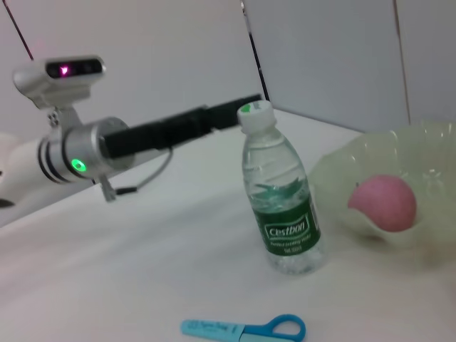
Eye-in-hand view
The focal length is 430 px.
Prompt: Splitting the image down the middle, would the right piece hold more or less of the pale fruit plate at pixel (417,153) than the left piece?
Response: more

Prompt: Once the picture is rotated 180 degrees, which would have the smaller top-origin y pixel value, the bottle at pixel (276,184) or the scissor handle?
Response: the scissor handle

